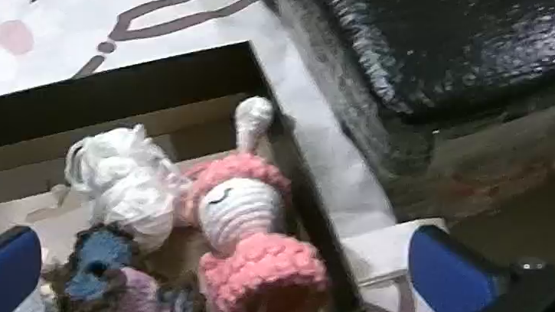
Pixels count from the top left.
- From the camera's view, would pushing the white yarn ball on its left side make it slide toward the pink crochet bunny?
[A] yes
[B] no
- [A] yes
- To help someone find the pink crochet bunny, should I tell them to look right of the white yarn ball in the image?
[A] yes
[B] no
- [A] yes
